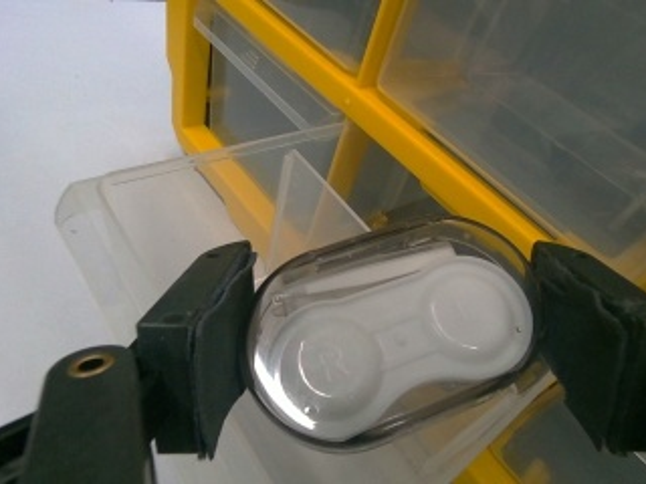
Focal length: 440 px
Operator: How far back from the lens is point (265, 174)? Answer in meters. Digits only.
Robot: 0.169
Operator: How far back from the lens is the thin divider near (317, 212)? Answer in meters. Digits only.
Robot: 0.164
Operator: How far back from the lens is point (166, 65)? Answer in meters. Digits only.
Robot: 0.370
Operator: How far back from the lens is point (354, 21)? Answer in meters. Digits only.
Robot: 0.165
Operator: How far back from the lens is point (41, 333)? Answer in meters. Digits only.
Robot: 0.197
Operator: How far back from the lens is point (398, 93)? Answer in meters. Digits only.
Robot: 0.160
